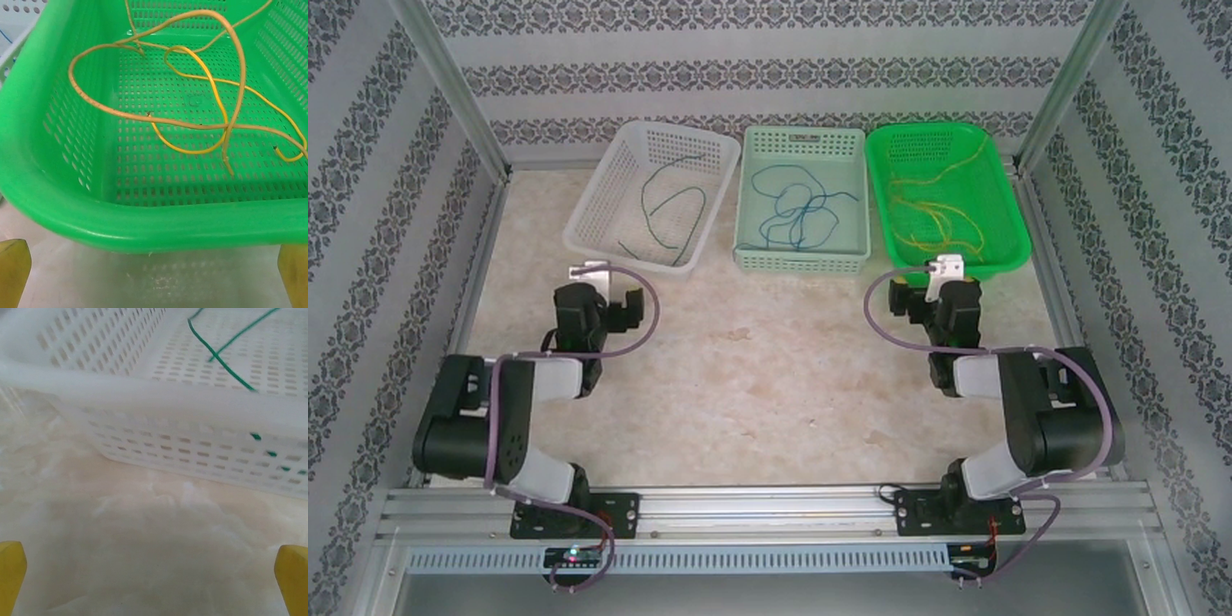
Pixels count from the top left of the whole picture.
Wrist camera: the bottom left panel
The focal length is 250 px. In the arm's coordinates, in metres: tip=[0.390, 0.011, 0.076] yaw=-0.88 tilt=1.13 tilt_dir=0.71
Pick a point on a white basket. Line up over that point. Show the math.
White basket: pixel (139, 385)
Where the gripper would land: (154, 593)
Error right in the image ~ -0.002 m
Error up in the image ~ 0.045 m
Image right, in the arm's axes = (cos(yaw), sin(yaw)) = (cos(-0.88), sin(-0.88)) = (0.637, -0.771)
Image up, in the arm's axes = (-sin(yaw), cos(yaw)) = (0.771, 0.637)
Move = error right * image right + error up * image up = -0.002 * (0.637, -0.771) + 0.045 * (0.771, 0.637) = (0.033, 0.030) m
New position = tip + move = (0.390, 0.011) + (0.033, 0.030) = (0.423, 0.041) m
Length of the move = sqrt(0.033**2 + 0.030**2) = 0.045 m
Lined up already (within 0.02 m)? 0.045 >= 0.02, so no
